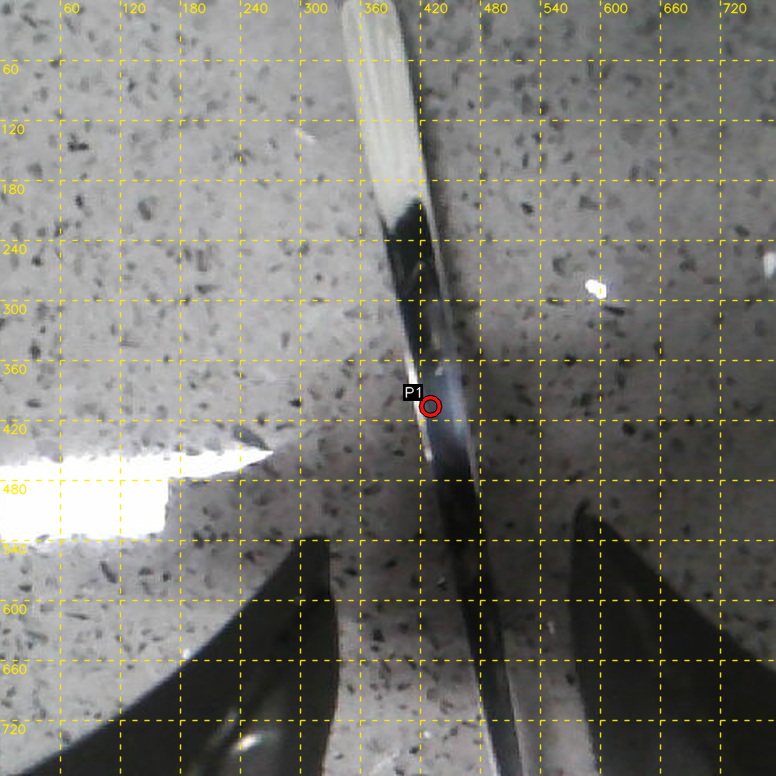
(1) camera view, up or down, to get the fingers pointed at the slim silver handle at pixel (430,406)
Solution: Camera frame says up.
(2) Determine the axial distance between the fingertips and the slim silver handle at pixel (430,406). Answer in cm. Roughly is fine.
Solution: 2 cm.
